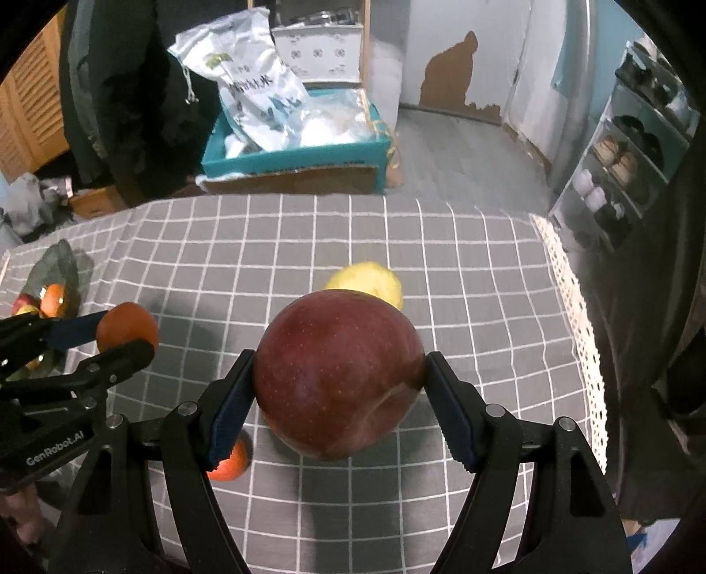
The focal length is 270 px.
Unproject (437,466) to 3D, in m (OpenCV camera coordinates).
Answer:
(0.082, 0.155, 0.184)

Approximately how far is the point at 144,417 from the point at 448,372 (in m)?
0.271

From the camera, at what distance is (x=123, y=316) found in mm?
127

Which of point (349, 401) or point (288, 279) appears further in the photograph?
point (288, 279)

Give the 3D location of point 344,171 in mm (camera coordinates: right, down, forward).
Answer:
(5, -213, 481)

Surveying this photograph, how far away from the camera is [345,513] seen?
0.160 meters

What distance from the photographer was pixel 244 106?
0.428m

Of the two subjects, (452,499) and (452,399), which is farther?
(452,499)

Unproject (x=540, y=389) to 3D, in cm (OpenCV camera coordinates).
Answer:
(19.8, 10.3, 20.4)

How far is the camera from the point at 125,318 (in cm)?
12.8

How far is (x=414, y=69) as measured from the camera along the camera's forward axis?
1.111 metres

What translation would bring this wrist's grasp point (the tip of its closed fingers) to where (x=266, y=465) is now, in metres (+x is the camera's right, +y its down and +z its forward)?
(-0.063, 0.113, 0.055)

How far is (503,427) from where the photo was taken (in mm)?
62

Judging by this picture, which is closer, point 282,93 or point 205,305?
point 205,305

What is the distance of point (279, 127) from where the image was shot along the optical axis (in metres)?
0.465

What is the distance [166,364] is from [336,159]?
16.45 inches

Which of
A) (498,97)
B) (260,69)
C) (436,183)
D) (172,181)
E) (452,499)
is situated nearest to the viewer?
(452,499)

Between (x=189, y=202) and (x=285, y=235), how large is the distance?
15.1 cm

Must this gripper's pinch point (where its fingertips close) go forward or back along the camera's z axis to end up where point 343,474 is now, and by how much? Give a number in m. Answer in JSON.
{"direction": "forward", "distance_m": 0.054}

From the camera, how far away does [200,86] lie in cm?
41.0

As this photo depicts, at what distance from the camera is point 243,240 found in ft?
0.979

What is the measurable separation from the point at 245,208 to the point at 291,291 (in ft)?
0.404

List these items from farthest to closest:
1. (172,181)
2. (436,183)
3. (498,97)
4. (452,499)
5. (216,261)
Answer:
(498,97) → (436,183) → (172,181) → (216,261) → (452,499)

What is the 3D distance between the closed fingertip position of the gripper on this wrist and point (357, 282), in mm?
91

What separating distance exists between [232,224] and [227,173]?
0.204m

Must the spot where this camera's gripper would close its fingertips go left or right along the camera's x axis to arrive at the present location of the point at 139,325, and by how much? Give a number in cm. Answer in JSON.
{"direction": "left", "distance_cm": 12.6}

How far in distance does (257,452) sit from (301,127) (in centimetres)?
51.7
